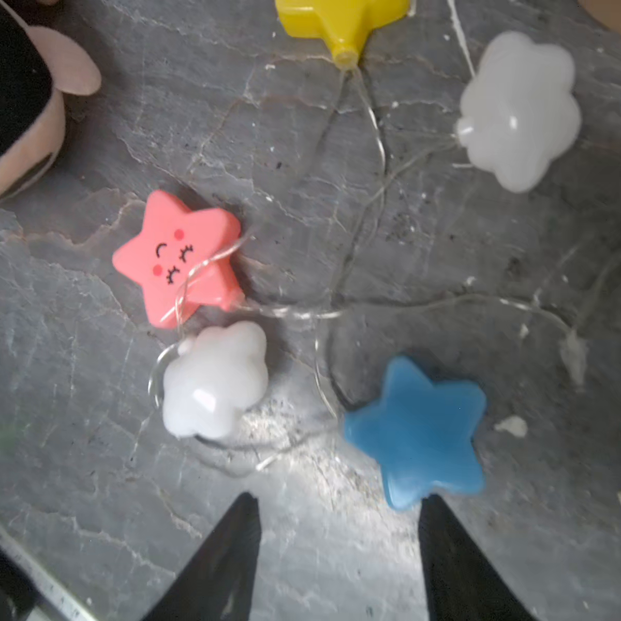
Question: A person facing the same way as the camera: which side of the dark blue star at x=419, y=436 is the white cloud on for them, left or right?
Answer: left

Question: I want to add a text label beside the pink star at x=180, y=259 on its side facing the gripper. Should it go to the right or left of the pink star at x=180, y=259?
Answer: right

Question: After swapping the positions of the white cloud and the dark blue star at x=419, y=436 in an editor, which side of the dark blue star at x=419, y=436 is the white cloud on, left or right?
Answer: right

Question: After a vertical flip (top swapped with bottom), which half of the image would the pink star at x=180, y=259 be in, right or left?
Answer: left

